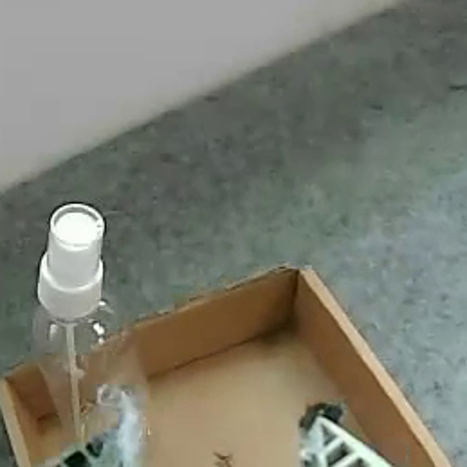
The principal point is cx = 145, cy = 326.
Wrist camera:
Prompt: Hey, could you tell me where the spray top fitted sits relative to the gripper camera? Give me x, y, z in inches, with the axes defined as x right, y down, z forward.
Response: [-1.0, -0.8, 10.6]

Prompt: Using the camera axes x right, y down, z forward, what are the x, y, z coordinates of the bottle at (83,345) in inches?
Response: [-0.9, 0.3, 12.1]

